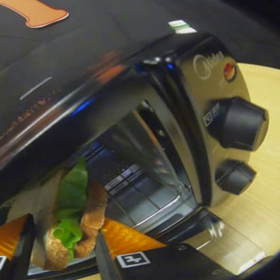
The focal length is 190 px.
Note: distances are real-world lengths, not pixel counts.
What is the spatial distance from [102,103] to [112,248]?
0.273 feet

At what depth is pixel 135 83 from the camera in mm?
79

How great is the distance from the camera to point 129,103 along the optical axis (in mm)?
84

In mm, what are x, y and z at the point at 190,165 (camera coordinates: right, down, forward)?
(37, 19, 128)

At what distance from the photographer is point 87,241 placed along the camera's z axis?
0.324 ft

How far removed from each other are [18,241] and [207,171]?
0.456 ft

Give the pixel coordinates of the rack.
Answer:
(142,190)

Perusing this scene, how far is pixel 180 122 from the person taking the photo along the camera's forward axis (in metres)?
0.099

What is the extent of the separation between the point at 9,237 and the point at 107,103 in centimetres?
10.1

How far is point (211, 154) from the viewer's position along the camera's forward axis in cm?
12.5

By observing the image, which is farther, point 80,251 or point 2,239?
point 80,251

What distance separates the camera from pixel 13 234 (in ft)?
0.257

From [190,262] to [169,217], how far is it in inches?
4.79

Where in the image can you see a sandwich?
[68,219]

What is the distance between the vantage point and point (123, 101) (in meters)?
0.082

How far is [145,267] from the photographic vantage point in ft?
0.201

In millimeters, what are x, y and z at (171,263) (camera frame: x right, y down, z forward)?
(21, 59, 64)

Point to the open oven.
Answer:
[45,128]

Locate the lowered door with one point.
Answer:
[228,245]
